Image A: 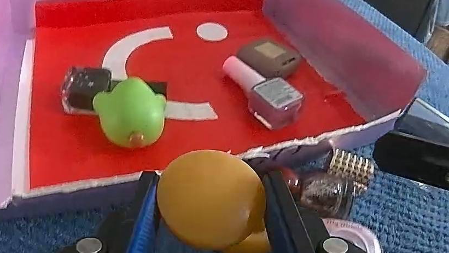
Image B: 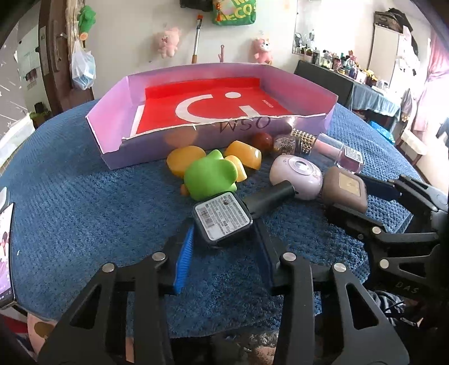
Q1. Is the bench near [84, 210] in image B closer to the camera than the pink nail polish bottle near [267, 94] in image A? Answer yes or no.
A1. yes

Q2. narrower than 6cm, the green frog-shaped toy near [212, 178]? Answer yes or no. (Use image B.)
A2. yes

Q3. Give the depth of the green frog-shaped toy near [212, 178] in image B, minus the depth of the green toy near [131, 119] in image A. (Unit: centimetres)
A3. -6.9

